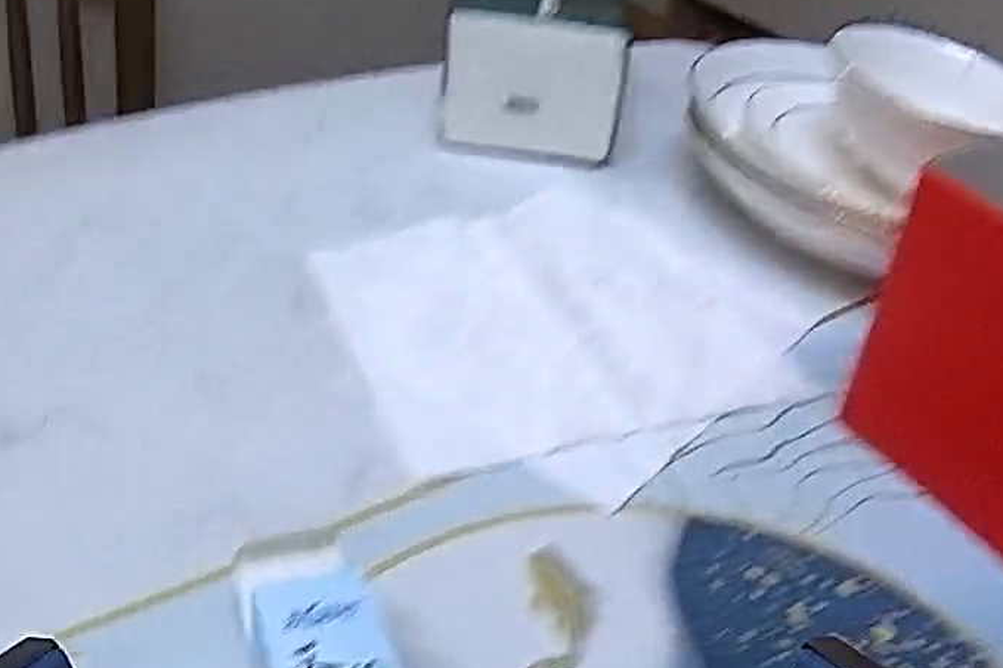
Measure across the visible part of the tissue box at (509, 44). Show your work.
Physical size ~ 8.5 cm
Edges: (446, 37), (625, 57)
Apparent size = sqrt((625 - 446)**2 + (57 - 37)**2) = 180 px
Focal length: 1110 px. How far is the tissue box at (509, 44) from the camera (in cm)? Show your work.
Distance = focal length * physical size / apparent size = 1110 * 8.5 / 180 = 52.4 cm
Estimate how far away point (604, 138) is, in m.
0.53
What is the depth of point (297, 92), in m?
0.58
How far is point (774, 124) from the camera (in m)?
0.52
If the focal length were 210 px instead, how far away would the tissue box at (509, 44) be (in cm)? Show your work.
Distance = focal length * physical size / apparent size = 210 * 8.5 / 180 = 9.9 cm
